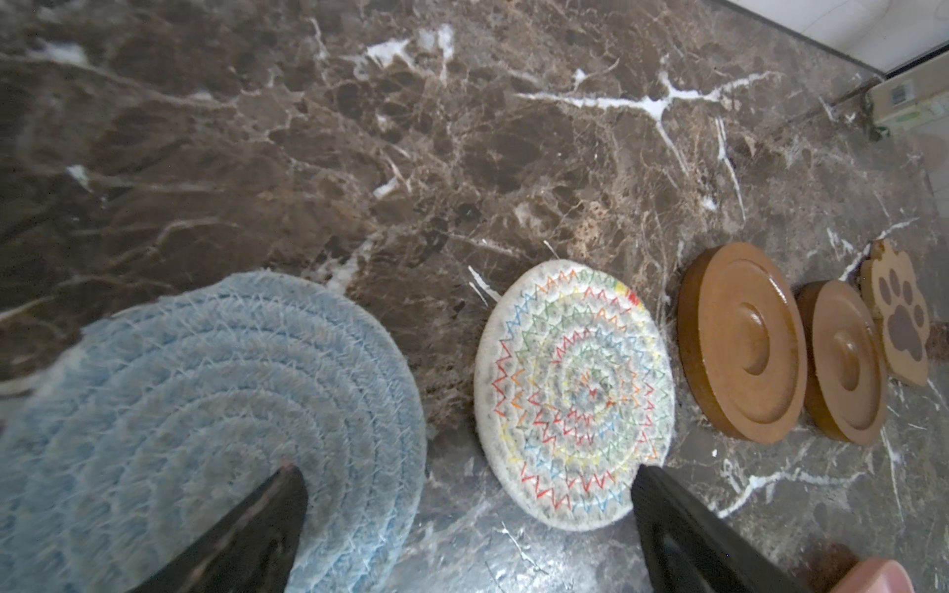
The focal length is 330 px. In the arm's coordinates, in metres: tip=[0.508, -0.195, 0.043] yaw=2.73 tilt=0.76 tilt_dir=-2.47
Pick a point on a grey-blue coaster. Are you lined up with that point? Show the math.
Grey-blue coaster: pixel (206, 391)
Where the gripper would land if lowered vertically: (433, 461)
Error right in the picture ≈ -0.069 m
Error up in the picture ≈ 0.026 m
Picture right, in the arm's axes = (cos(yaw), sin(yaw)) = (cos(2.73), sin(2.73)) = (-0.916, 0.400)
Picture up, in the arm's axes = (-sin(yaw), cos(yaw)) = (-0.400, -0.916)
Move = error right × picture right + error up × picture up = -0.069 × (-0.916, 0.400) + 0.026 × (-0.400, -0.916) = (0.053, -0.051) m
Target = tip + move = (0.508, -0.195) + (0.053, -0.051) = (0.561, -0.246) m
Distance to move = √(0.053² + (-0.051)²) = 0.074 m
Lined up (within 0.02 m)? 0.074 ≥ 0.02, so no
